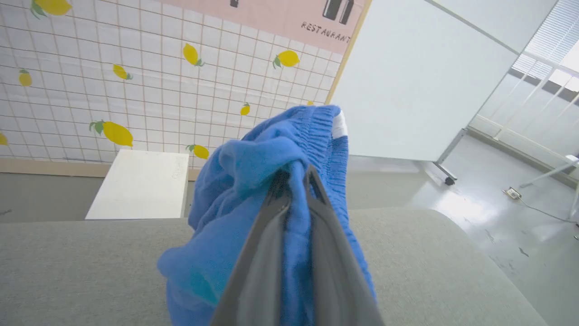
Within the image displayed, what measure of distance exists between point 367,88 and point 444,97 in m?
0.539

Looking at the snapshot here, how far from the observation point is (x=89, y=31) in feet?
1.710

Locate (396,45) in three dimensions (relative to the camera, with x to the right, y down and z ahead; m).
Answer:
(0.477, -0.478, 0.955)

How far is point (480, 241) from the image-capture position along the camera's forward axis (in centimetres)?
111.0

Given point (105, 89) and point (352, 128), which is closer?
point (105, 89)

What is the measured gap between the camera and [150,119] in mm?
699

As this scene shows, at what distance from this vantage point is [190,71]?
2.108 ft

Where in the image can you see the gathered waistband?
(316,131)

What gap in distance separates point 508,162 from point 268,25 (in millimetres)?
2894

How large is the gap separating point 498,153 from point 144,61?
327.5 centimetres

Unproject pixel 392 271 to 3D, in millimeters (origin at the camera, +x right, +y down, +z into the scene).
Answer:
(197, 217, 403)

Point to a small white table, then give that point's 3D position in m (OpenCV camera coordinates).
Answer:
(140, 183), at (-0.439, 0.086, 0.658)

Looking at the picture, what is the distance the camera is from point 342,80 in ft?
3.254

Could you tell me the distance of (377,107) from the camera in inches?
45.01

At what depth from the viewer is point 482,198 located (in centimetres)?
147.1

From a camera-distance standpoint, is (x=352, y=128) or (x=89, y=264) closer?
(x=89, y=264)

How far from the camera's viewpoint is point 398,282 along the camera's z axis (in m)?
0.386

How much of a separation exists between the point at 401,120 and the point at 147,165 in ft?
4.104

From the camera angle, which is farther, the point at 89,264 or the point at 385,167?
the point at 385,167
